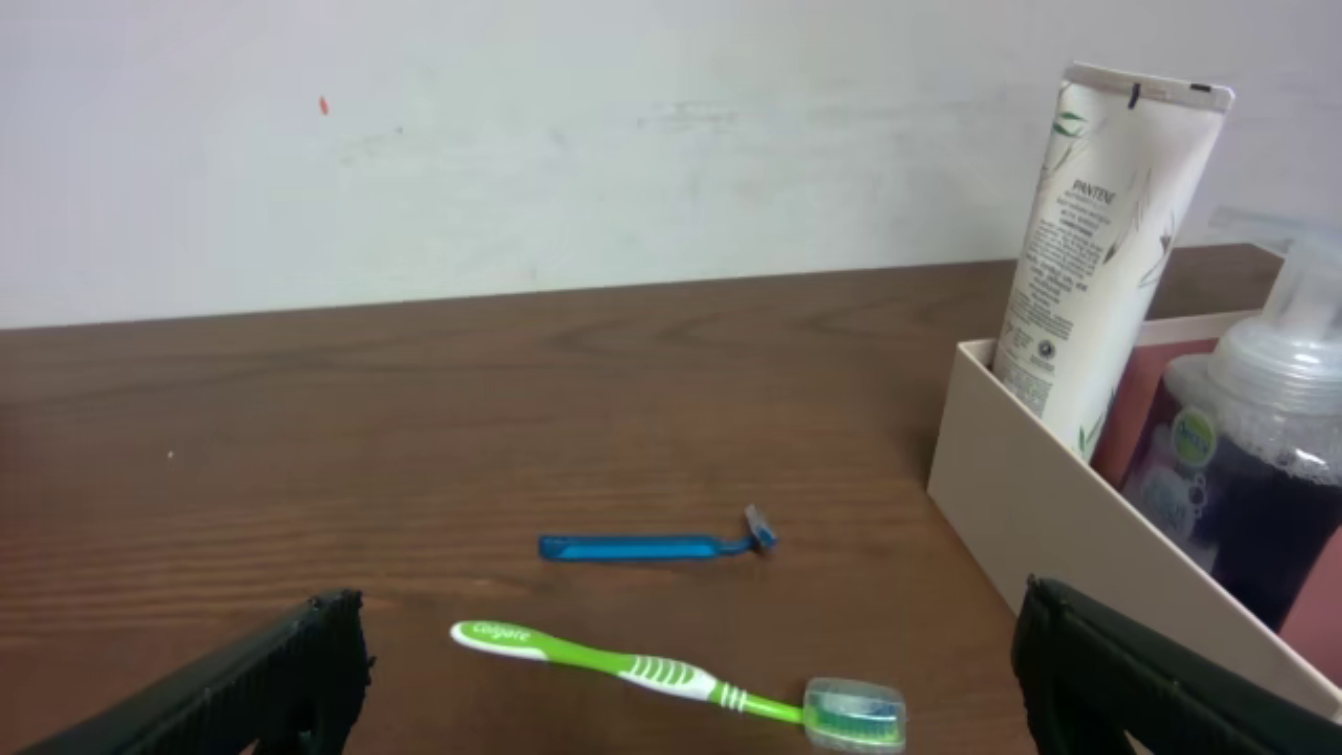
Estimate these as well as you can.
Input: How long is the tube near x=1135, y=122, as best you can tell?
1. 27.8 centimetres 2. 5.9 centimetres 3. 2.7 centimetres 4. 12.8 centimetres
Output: 4.
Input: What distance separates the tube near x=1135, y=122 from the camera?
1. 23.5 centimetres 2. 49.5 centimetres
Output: 1.
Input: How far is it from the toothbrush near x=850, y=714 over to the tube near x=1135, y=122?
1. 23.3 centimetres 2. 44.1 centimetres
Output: 1.
